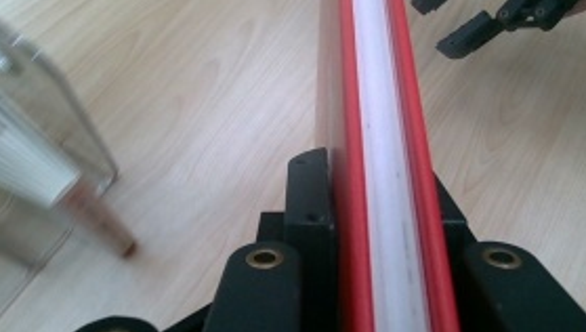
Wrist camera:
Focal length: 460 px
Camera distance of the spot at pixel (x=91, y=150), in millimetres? About 282 mm
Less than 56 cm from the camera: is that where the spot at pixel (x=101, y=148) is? Yes
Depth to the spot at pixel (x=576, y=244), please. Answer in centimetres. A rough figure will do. About 35 cm
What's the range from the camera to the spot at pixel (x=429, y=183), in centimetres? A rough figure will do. About 8 cm
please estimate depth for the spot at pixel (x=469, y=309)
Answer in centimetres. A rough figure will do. About 7 cm
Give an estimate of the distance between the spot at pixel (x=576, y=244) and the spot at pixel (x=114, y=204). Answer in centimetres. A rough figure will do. About 36 cm
